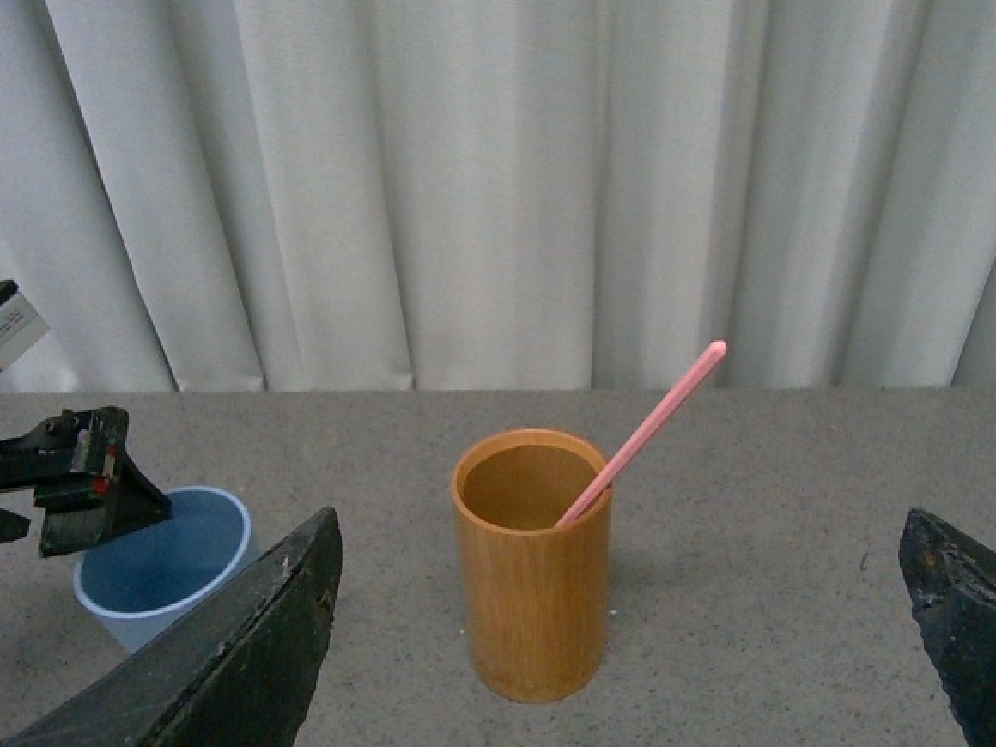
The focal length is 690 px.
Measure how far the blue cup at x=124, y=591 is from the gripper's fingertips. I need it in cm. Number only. 36.8
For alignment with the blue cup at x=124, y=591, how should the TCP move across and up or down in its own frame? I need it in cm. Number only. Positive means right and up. [-23.8, -21.5]
